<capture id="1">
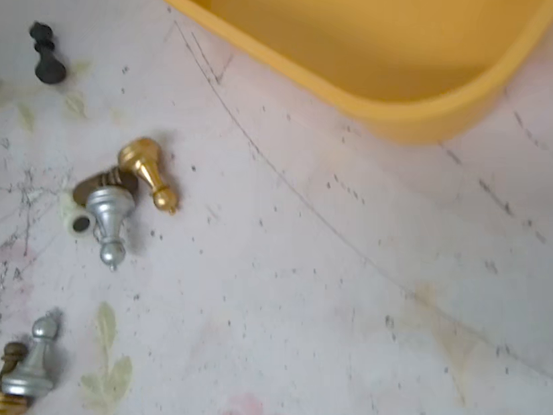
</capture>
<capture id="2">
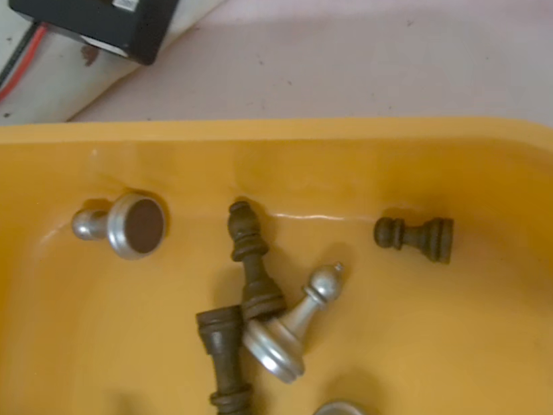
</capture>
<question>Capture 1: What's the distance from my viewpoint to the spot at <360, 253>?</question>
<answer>About 217 millimeters from the camera.</answer>
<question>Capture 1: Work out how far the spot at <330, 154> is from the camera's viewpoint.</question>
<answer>About 234 millimeters.</answer>
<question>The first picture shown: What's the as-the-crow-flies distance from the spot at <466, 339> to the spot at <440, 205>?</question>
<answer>Looks like 57 millimeters.</answer>
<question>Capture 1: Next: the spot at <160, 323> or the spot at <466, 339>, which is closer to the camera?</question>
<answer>The spot at <466, 339>, by the look of it.</answer>
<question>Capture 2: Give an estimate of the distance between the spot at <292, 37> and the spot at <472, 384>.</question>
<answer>Best guess: 144 millimeters.</answer>
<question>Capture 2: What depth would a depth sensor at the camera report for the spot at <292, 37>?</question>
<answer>Estimated at 192 millimeters.</answer>
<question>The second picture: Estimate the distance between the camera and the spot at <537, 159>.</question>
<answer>The depth is 104 millimeters.</answer>
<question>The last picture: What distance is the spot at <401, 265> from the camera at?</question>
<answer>Its depth is about 163 millimeters.</answer>
